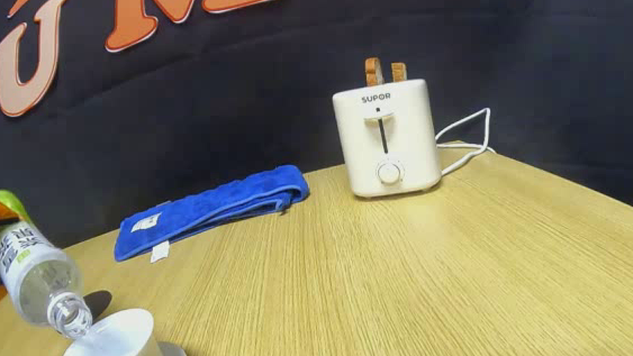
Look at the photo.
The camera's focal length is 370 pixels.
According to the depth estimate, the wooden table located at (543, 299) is 7.1 in from the camera.
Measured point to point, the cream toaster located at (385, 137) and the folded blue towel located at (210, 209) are 11.5 in apart.
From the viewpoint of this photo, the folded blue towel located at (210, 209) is 21.6 in away.
